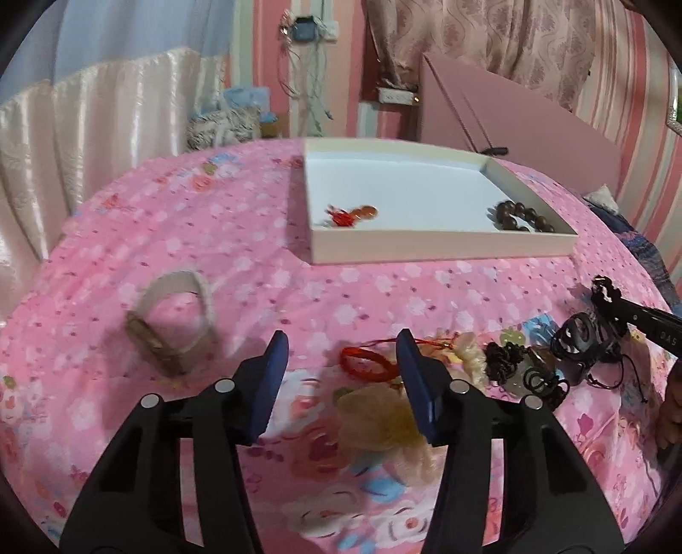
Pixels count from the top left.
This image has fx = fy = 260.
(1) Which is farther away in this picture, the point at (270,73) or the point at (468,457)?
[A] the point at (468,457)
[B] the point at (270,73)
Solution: [B] the point at (270,73)
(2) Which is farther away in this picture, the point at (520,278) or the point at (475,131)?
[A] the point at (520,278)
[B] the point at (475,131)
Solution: [B] the point at (475,131)
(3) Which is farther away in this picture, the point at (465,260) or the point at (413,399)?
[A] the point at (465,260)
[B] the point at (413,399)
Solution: [A] the point at (465,260)
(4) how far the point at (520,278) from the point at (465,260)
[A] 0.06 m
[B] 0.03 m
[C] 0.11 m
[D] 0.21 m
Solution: [A] 0.06 m
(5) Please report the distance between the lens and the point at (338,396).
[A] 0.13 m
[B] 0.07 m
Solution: [A] 0.13 m
